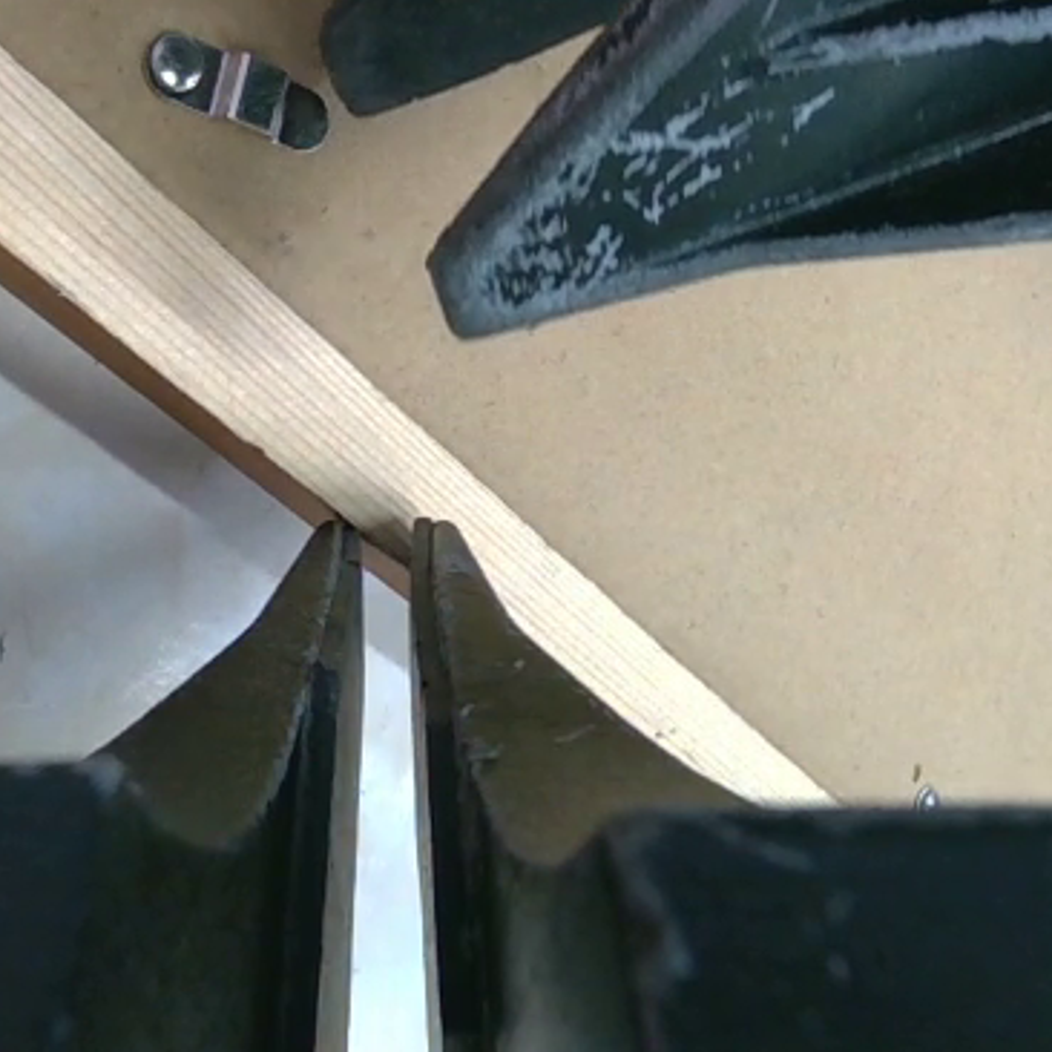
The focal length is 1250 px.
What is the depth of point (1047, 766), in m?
0.267
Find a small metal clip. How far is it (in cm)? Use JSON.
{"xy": [225, 84], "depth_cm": 13.7}
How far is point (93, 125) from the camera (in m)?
0.128
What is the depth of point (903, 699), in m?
0.232
